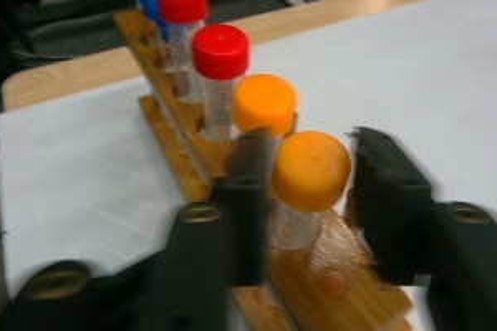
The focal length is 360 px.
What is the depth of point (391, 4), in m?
0.507
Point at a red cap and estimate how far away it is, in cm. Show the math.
Position in the image: (221, 42)
Edges: (220, 25), (220, 80)
Size in the image = 80 - 25 = 55 px
Physical size: about 2.0 cm
Depth = focal length * physical size / size in the image = 360 * 2.0 / 55 = 13.1 cm
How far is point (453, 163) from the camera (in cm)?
26.8
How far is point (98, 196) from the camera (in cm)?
23.3
